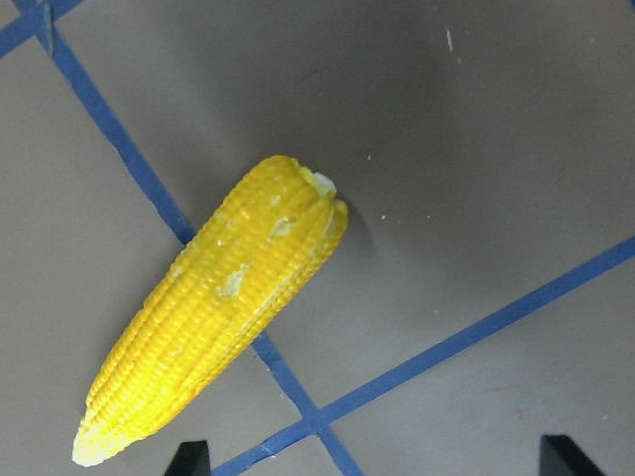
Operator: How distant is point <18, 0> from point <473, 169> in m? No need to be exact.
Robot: ~0.22 metres
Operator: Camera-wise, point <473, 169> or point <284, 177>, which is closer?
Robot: Point <284, 177>
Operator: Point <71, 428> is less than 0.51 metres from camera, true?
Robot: Yes
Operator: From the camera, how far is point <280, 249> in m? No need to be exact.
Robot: ~0.23 metres
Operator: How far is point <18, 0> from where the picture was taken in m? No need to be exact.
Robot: ~0.25 metres
